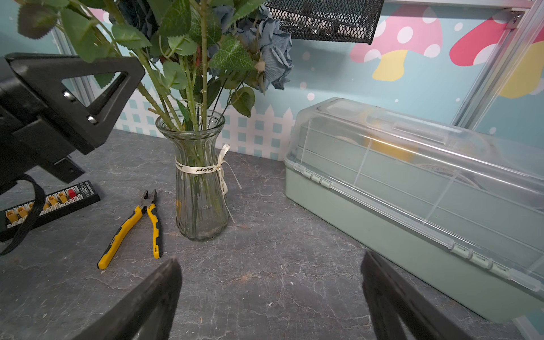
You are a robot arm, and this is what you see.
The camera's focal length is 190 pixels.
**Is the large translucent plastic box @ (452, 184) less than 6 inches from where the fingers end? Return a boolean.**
False

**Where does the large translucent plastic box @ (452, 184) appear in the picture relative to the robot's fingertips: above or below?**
Above

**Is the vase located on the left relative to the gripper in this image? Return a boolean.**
True

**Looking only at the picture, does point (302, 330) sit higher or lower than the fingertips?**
Lower

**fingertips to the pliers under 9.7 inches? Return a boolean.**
False

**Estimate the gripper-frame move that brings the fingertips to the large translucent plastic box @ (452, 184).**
10.2 inches right; 2.2 inches down; 6.6 inches forward

